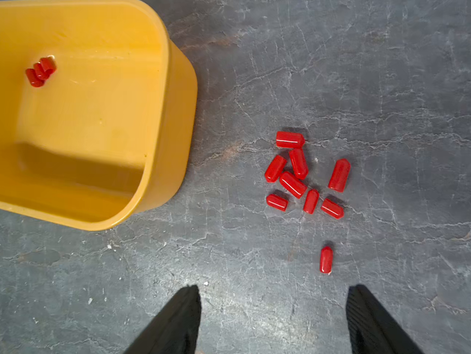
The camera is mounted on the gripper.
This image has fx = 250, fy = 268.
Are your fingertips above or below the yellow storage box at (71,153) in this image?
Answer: Below
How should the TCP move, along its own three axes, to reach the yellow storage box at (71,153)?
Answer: Left by 0.219 m, down by 0.023 m, forward by 0.180 m
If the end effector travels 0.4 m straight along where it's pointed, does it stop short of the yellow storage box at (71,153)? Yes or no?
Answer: No
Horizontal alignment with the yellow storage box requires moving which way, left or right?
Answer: Left
